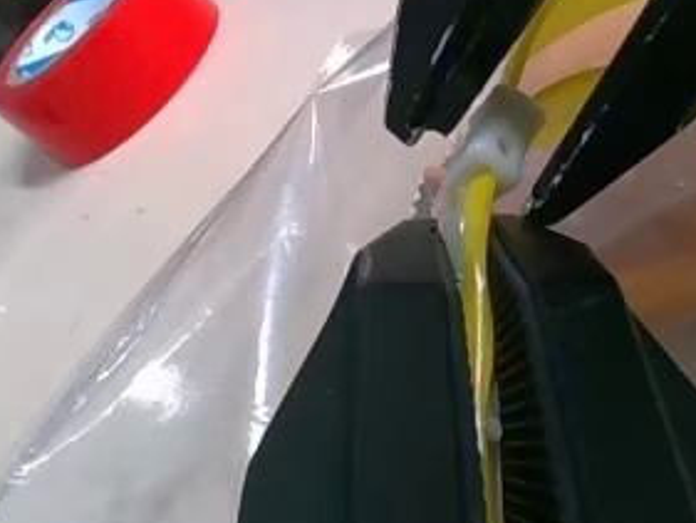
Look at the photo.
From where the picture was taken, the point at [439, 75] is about 97mm away.
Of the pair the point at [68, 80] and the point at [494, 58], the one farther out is the point at [68, 80].
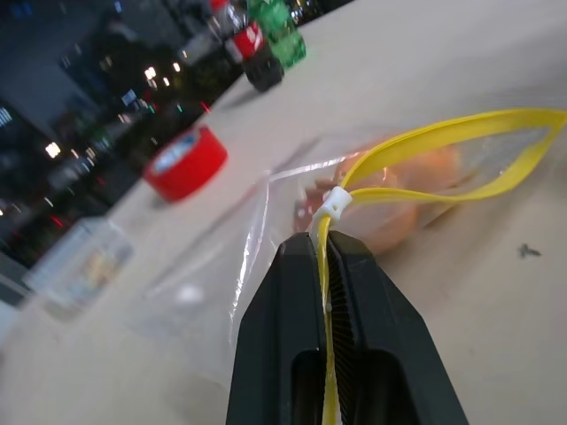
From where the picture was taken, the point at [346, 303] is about 68mm away.
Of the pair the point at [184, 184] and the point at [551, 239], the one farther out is the point at [184, 184].
